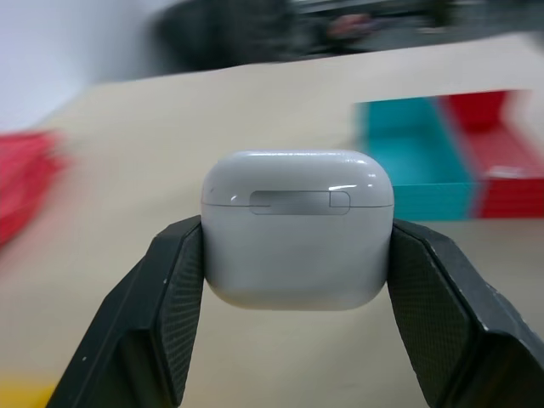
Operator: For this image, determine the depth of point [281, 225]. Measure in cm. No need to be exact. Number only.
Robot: 9
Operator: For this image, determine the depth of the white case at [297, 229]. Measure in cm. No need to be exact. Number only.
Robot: 9
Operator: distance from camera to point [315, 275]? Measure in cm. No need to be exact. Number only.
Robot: 9
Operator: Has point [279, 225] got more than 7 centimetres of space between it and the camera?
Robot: yes
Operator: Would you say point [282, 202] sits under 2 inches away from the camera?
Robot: no
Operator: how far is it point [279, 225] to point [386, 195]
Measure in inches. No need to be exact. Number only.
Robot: 1
